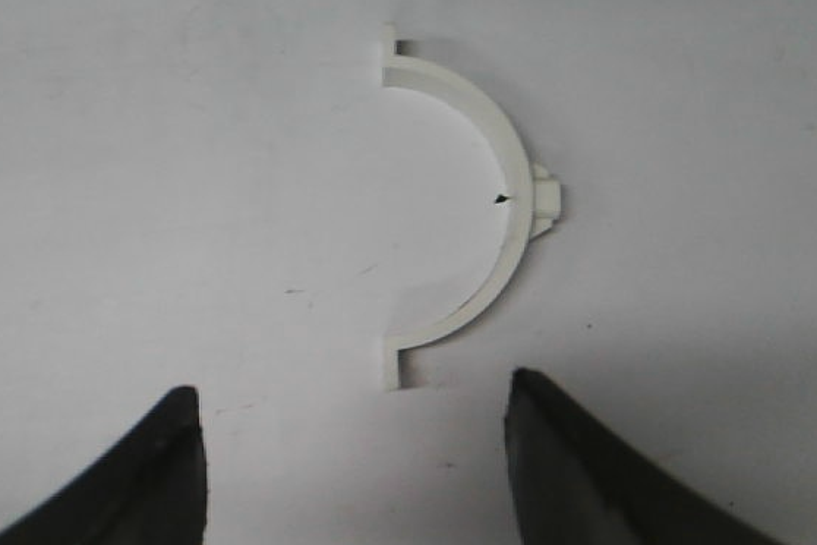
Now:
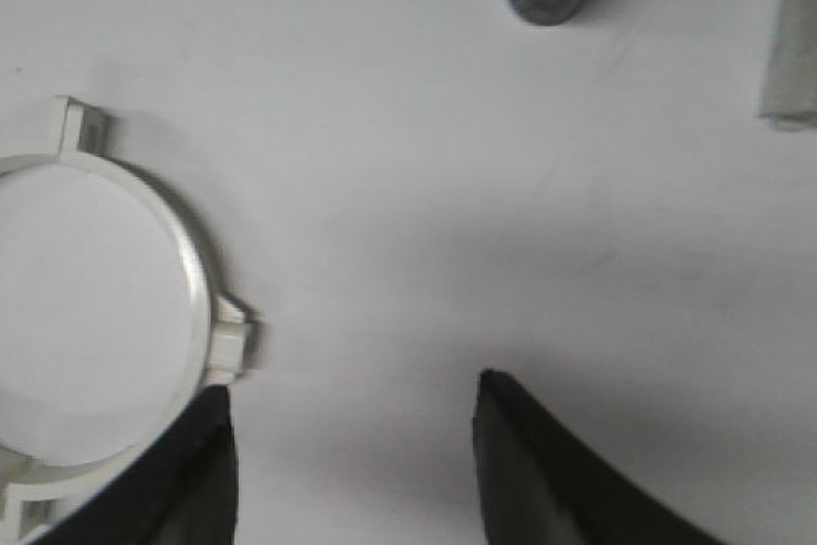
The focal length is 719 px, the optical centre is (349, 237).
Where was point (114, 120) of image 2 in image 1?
out of view
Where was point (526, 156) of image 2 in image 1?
out of view
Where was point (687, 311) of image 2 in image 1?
[51, 122]
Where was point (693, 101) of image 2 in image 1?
out of view
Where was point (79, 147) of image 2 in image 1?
out of view
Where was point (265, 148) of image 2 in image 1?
out of view
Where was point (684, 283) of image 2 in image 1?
[46, 102]
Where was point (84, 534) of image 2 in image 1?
on the gripper
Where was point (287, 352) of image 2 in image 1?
out of view
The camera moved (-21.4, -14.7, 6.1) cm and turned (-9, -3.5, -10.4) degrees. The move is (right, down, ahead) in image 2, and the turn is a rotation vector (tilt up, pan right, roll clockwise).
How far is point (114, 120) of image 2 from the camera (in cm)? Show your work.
Match in image 1: out of view, so can't triangulate
Estimated depth ≈ 26.7 cm
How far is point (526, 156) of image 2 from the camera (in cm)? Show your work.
Match in image 1: out of view, so can't triangulate
Estimated depth ≈ 25.8 cm
